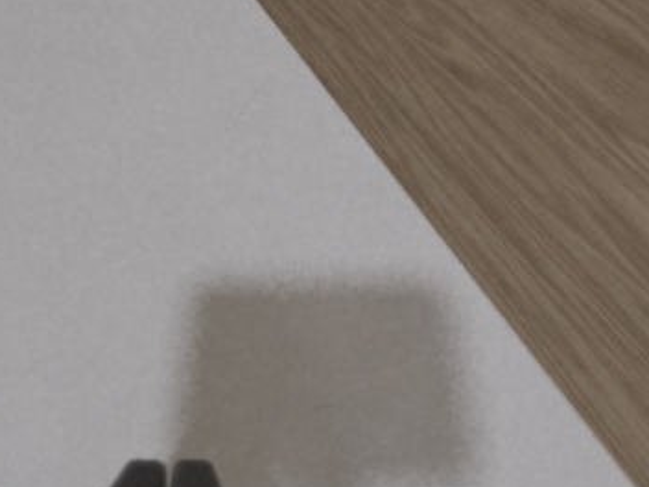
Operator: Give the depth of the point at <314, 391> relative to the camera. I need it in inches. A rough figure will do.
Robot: 7
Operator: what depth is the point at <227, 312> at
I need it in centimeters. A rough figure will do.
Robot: 18
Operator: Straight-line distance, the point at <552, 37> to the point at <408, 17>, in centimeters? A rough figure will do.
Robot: 19
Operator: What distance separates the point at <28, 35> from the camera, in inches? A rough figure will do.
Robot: 10
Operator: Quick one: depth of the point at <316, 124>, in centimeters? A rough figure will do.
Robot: 23
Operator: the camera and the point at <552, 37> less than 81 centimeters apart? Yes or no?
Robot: yes
